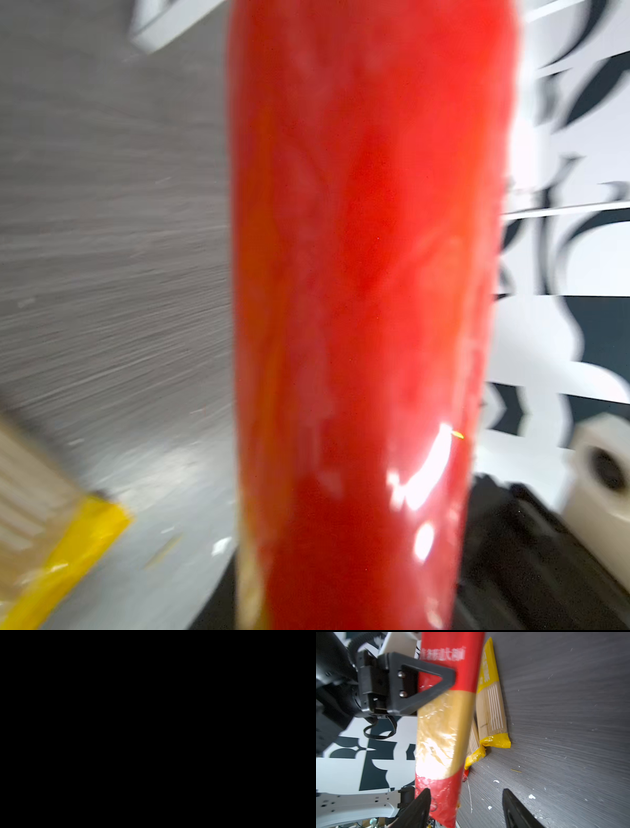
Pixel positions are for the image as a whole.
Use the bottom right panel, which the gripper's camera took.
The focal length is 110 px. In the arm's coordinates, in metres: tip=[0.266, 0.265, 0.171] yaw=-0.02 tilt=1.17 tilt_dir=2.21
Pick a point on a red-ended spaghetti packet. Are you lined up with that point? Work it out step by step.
Red-ended spaghetti packet: pixel (442, 727)
Going straight down, the gripper lands at: (543, 784)
Error right in the picture ≈ -0.034 m
Error up in the picture ≈ 0.066 m
Picture right, in the arm's axes = (cos(yaw), sin(yaw)) = (cos(-0.02), sin(-0.02)) = (1.000, -0.020)
Picture up, in the arm's axes = (-sin(yaw), cos(yaw)) = (0.020, 1.000)
Move = error right * picture right + error up * picture up = -0.034 * (1.000, -0.020) + 0.066 * (0.020, 1.000) = (-0.033, 0.067) m
Goal = tip + move = (0.266, 0.265) + (-0.033, 0.067) = (0.233, 0.332) m
Distance to move = sqrt((-0.033)^2 + 0.067^2) = 0.075 m
Lined up (within 0.02 m)? 0.075 >= 0.02, so no
